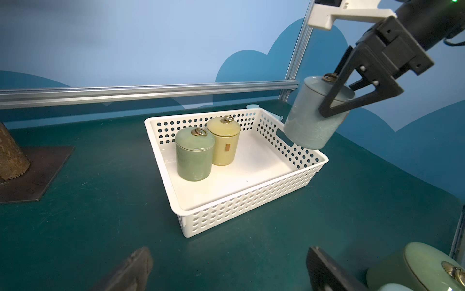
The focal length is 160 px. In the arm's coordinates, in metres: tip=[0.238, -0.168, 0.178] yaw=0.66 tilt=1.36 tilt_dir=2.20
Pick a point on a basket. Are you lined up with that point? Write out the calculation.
Basket: pixel (239, 209)
Going straight down, the gripper lands: below the image
Gap right in the image ≈ 0.039 m
Gap up in the image ≈ 0.128 m
Image right, in the arm's axes = (cos(yaw), sin(yaw)) = (cos(0.66), sin(0.66)) = (0.790, 0.613)
Image up, in the arm's axes = (-sin(yaw), cos(yaw)) = (-0.613, 0.790)
Move = gap right × image right + gap up × image up = 0.039 × (0.790, 0.613) + 0.128 × (-0.613, 0.790) = (-0.048, 0.125) m
Target = tip + move = (0.238, -0.168) + (-0.048, 0.125) = (0.190, -0.043) m
Distance to move = √((-0.048)² + 0.125²) = 0.134 m
Lined up (within 0.02 m)? 0.134 ≥ 0.02, so no
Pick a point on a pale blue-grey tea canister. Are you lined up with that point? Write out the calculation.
Pale blue-grey tea canister: pixel (311, 118)
Going straight down, the gripper lands: below the image
Gap right in the image ≈ 0.122 m
Gap up in the image ≈ 0.178 m
Image right, in the arm's axes = (cos(yaw), sin(yaw)) = (cos(0.66), sin(0.66)) = (0.790, 0.613)
Image up, in the arm's axes = (-sin(yaw), cos(yaw)) = (-0.613, 0.790)
Move = gap right × image right + gap up × image up = 0.122 × (0.790, 0.613) + 0.178 × (-0.613, 0.790) = (-0.013, 0.215) m
Target = tip + move = (0.238, -0.168) + (-0.013, 0.215) = (0.225, 0.047) m
Distance to move = √((-0.013)² + 0.215²) = 0.215 m
Lined up (within 0.02 m)? 0.215 ≥ 0.02, so no
